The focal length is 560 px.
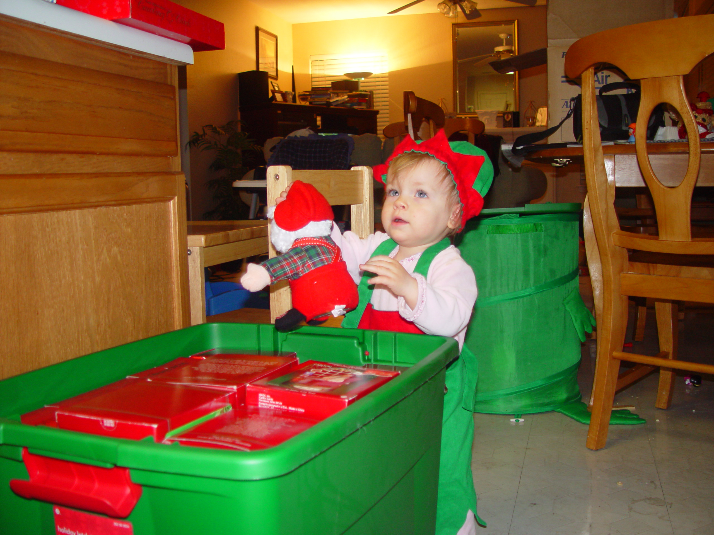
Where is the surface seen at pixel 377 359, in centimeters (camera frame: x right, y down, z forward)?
(3, 13, 80)

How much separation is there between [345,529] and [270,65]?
6.61 meters

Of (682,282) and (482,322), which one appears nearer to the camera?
(682,282)

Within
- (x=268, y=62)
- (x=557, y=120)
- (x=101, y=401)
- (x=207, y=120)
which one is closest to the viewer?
(x=101, y=401)

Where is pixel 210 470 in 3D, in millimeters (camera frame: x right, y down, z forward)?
(-109, 151, 413)

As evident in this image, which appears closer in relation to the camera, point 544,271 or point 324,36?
point 544,271

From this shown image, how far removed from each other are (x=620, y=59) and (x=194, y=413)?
119cm

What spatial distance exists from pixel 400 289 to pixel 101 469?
1.55 ft

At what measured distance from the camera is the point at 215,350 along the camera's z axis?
2.86ft

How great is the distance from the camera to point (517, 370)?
5.17 feet

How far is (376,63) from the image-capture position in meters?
6.98

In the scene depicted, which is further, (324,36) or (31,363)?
(324,36)

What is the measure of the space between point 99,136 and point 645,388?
1801mm

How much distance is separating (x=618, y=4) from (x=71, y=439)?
3089 millimetres

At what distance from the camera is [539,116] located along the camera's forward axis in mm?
5449

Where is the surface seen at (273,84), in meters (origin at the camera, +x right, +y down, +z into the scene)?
(-0.94, -2.06, 6.25)

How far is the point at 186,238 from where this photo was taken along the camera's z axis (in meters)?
1.12

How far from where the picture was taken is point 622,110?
170cm

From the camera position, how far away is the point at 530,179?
2465mm

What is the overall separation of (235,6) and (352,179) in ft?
16.9

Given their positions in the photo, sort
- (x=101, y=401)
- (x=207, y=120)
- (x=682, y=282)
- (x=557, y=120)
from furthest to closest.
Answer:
(x=207, y=120) > (x=557, y=120) > (x=682, y=282) > (x=101, y=401)

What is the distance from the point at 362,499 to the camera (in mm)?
544

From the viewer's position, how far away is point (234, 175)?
5.17 meters
